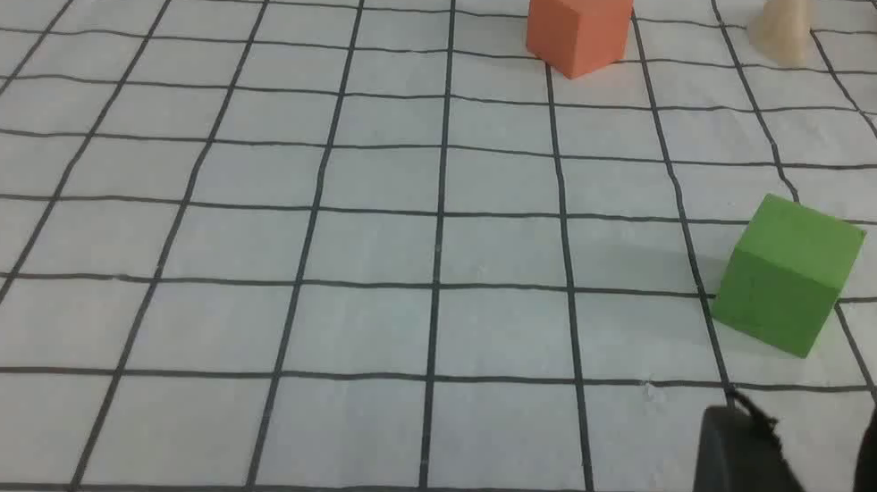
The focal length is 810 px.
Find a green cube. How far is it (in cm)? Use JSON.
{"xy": [786, 274], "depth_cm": 25.8}
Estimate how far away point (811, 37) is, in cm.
44.6
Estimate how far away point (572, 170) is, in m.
0.344
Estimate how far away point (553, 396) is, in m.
0.261
